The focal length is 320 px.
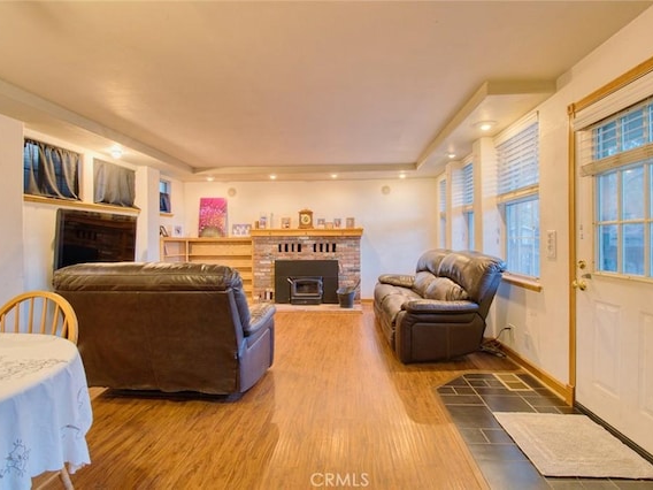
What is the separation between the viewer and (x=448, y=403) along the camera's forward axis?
241cm

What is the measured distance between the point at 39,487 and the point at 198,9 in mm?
2363

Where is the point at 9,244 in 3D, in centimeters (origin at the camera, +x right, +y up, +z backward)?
(-286, 1, -291)

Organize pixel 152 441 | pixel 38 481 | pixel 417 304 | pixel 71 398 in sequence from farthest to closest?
pixel 417 304
pixel 152 441
pixel 38 481
pixel 71 398

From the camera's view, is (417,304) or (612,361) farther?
(417,304)

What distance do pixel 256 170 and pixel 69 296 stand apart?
12.5 feet

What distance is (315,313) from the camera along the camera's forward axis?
5410 millimetres

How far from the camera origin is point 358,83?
2.59 m

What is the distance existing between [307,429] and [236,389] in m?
0.61

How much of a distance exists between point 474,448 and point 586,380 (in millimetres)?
1016

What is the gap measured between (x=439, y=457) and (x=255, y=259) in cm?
489

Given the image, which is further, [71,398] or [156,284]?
[156,284]

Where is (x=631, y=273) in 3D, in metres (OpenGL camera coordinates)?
(1.79, -0.16, -1.90)

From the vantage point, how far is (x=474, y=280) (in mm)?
3176

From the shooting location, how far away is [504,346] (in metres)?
3.45

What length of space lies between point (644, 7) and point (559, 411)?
98.7 inches

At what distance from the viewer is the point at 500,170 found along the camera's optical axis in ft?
12.0

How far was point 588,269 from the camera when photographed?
2219 mm

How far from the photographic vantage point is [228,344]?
2.30 metres

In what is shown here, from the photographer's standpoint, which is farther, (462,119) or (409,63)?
(462,119)

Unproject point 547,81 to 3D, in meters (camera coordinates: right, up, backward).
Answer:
(1.75, 1.30, -2.58)

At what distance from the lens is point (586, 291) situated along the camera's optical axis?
223 centimetres

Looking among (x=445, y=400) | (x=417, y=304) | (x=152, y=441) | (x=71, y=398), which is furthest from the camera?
(x=417, y=304)
